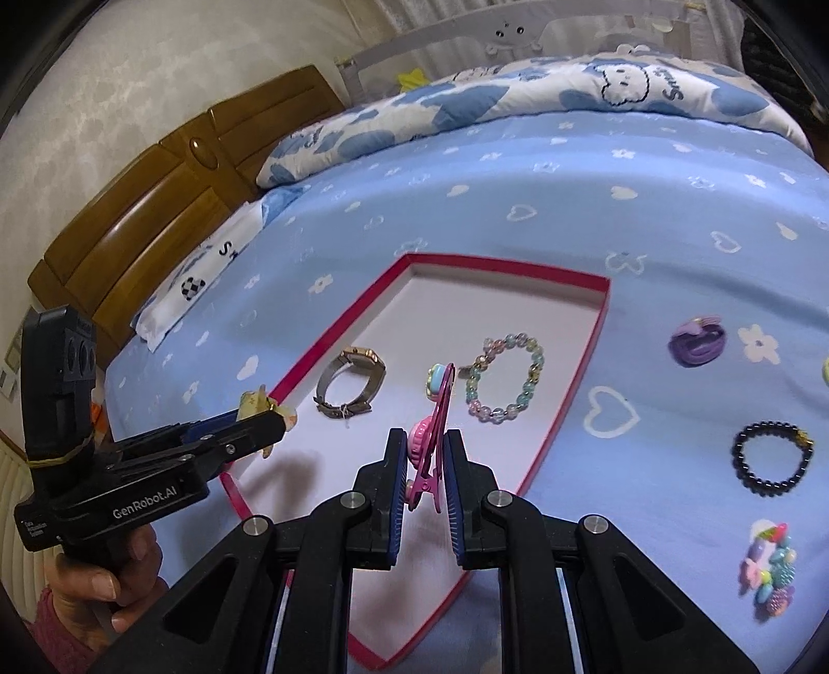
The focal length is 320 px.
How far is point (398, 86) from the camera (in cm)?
125.5
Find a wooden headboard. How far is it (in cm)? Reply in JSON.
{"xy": [185, 183], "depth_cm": 87.4}
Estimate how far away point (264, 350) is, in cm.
36.9
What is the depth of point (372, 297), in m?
0.314
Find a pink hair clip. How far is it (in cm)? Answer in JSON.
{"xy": [427, 436], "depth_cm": 12.3}
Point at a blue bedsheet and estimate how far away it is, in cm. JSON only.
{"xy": [602, 211], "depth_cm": 29.2}
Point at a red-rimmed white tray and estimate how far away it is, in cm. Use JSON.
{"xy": [430, 310], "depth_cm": 29.4}
